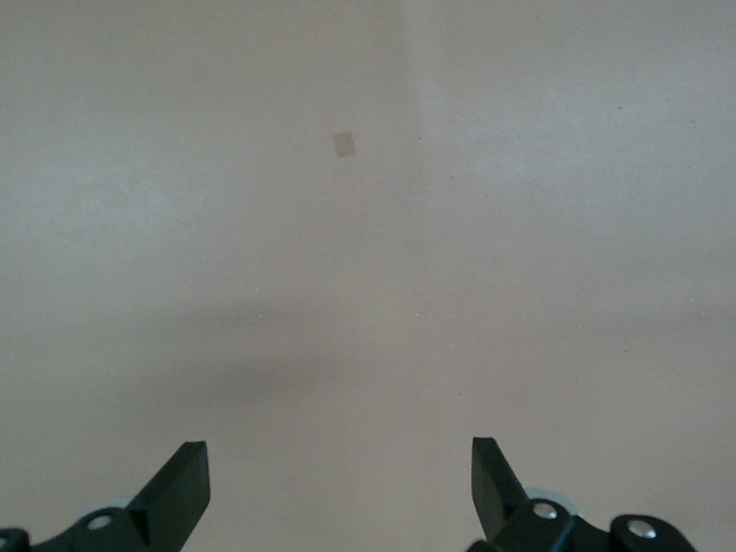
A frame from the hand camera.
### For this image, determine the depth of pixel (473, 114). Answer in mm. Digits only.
558

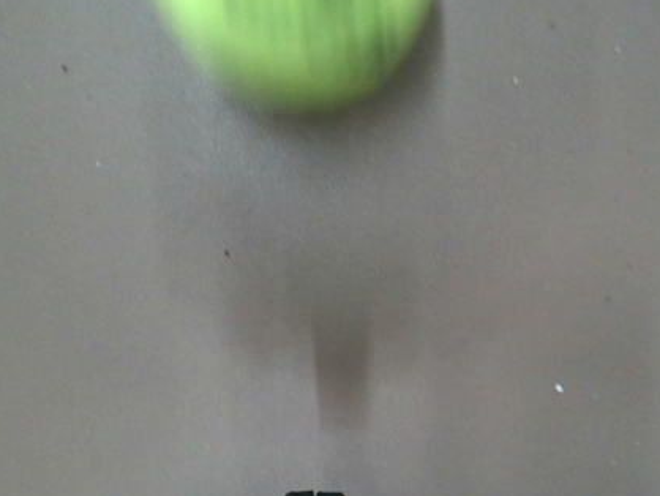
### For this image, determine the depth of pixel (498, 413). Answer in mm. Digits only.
188

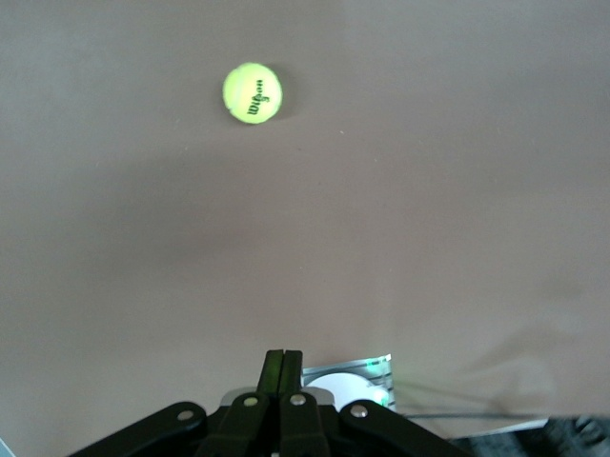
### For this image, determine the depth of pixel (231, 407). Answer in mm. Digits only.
115

